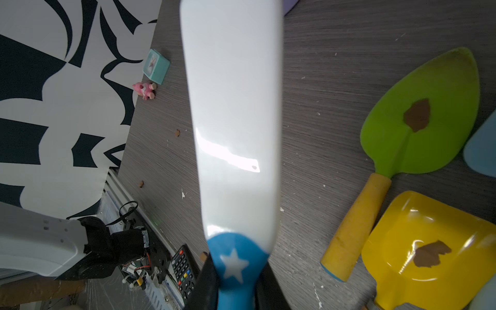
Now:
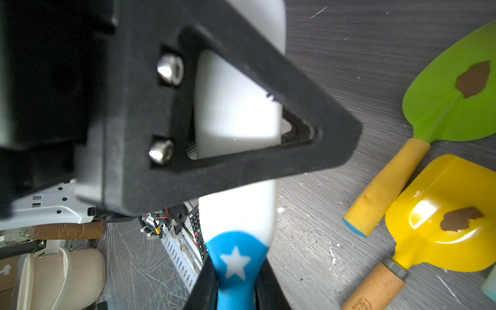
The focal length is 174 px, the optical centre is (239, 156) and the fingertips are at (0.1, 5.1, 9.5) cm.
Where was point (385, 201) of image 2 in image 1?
[357, 241]
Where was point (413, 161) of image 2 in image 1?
[378, 198]
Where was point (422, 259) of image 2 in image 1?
[404, 299]
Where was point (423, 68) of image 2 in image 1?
[374, 104]
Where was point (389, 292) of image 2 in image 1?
out of view
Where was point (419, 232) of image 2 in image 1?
[396, 270]
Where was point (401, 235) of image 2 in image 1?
[380, 274]
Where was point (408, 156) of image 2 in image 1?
[373, 193]
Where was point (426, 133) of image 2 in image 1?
[386, 167]
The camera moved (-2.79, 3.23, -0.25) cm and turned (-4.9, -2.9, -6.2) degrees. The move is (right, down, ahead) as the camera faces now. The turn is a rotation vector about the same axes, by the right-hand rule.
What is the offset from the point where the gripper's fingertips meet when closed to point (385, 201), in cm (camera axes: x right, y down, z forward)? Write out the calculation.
Same point in image 1: (357, 241)
Lens distortion: small
Without the rotation = (357, 241) rotated by (4.9, 2.9, 6.2) degrees = (356, 238)
Shift in y = 238 - 201 = 37 px
Pixels from centre = 238 - 156 = 82 px
Depth = (focal length × move down - pixels from centre × move ahead) / shift = (174 × 3.23 - 82 × (-0.25)) / 37 = (562.02 - (-20.5)) / 37 = 582.52 / 37 = 15.7 cm
Right of the camera ≈ 13.3 cm
Down from the camera ≈ 3.8 cm
From the fingertips = (right, down, depth) - fingertips = (13.3, 3.8, 15.7) - (0.1, 5.1, 9.5) = (13.2, -1.3, 6.2) cm
Between the fingers? no
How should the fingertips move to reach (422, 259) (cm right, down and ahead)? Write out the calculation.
Same point in image 1: (404, 299)
Lens distortion: small
Without the rotation = (404, 299) rotated by (4.9, 2.9, 6.2) degrees = (394, 298)
Shift in y = 298 - 259 = 39 px
Pixels from centre = 298 - 156 = 142 px
Depth = (focal length × move down - pixels from centre × move ahead) / shift = (174 × 3.23 - 142 × (-0.25)) / 39 = (562.02 - (-35.5)) / 39 = 597.52 / 39 = 15.3 cm
Right of the camera ≈ 16.3 cm
Down from the camera ≈ 8.5 cm
From the fingertips = (right, down, depth) - fingertips = (16.3, 8.5, 15.3) - (0.1, 5.1, 9.5) = (16.2, 3.4, 5.8) cm
Between the fingers? no
